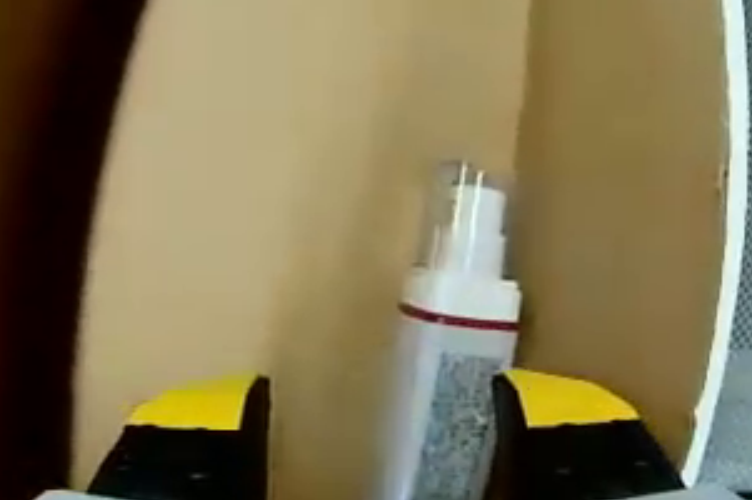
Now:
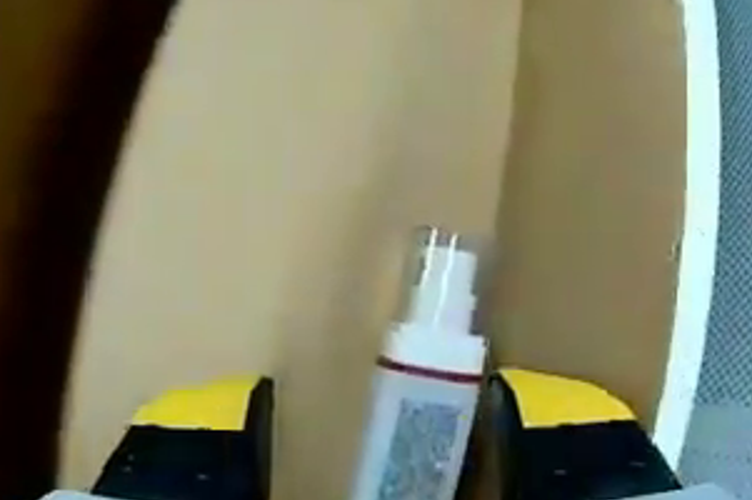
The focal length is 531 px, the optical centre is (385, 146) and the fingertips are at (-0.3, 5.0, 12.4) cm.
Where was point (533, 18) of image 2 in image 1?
out of view
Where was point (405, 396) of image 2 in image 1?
[444, 349]
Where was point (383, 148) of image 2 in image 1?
[391, 86]
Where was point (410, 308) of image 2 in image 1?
[438, 252]
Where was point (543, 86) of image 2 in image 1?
[559, 14]
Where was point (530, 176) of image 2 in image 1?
[553, 107]
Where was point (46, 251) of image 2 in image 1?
[44, 220]
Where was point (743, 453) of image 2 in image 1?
out of view
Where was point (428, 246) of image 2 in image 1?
[456, 185]
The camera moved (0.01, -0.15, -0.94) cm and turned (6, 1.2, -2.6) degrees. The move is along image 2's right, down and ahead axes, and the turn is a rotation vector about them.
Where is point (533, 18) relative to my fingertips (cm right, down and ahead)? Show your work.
Same point in image 1: out of view, so can't triangulate
Depth ≈ 19.0 cm
Right of the camera ≈ 5.6 cm
Down from the camera ≈ -4.8 cm
Offset = (right, down, depth) − fingertips = (5.6, -4.8, 19.0) − (-0.3, 5.0, 12.4) = (5.9, -9.8, 6.6) cm
Between the fingers? no
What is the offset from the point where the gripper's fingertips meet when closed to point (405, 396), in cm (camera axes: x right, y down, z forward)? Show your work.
Same point in image 1: (444, 349)
Lens distortion: too large to triangulate
Depth ≈ 13.0 cm
Right of the camera ≈ 0.5 cm
Down from the camera ≈ 6.6 cm
Offset = (right, down, depth) − fingertips = (0.5, 6.6, 13.0) − (-0.3, 5.0, 12.4) = (0.8, 1.6, 0.6) cm
Between the fingers? maybe
